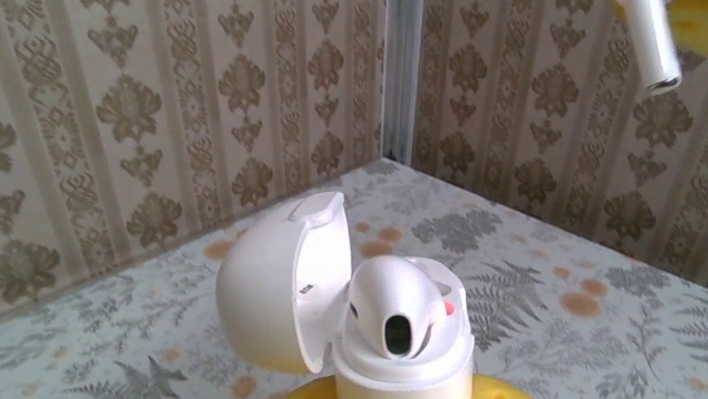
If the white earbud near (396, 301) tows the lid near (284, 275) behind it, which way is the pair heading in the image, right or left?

right

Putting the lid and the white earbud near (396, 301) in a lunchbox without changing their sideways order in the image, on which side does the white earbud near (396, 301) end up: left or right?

right

